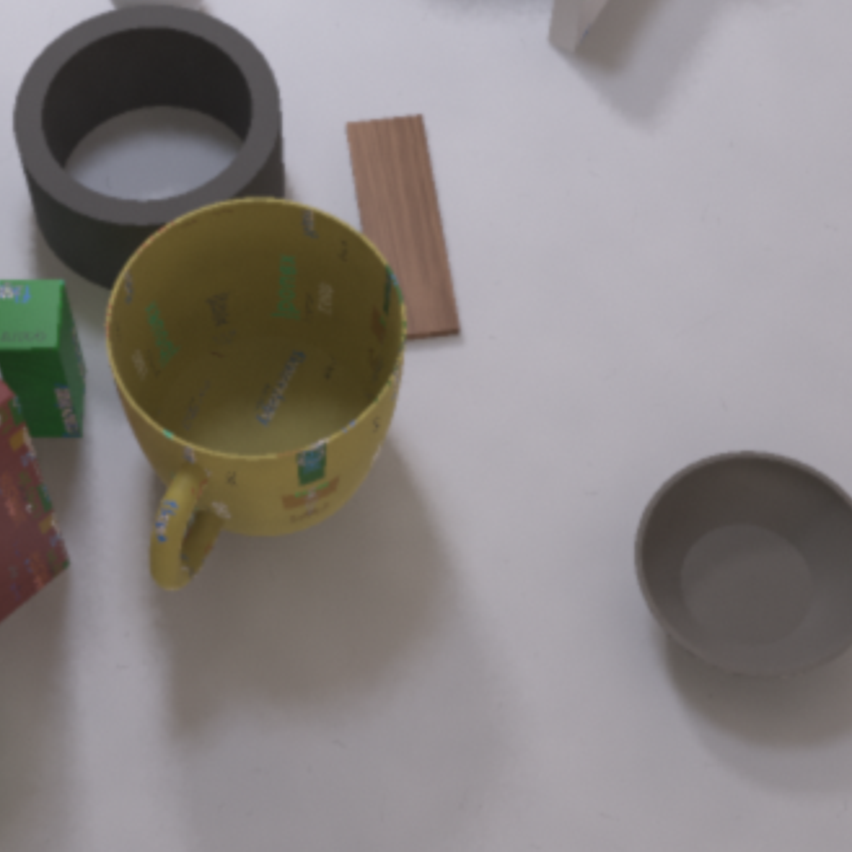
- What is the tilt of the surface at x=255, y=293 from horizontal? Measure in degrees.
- 81°
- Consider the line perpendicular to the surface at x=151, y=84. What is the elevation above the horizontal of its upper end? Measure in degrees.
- 0°
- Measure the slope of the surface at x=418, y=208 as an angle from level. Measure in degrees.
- 0°
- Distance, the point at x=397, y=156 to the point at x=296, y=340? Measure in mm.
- 88 millimeters
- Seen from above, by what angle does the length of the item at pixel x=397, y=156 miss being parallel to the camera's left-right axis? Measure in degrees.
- 82°
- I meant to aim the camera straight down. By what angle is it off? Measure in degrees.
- 27°
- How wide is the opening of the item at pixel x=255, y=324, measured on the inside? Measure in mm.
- 94 millimeters
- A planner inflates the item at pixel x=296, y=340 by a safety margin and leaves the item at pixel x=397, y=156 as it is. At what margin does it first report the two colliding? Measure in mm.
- 15 millimeters
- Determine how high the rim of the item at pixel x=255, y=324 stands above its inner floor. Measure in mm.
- 75 millimeters
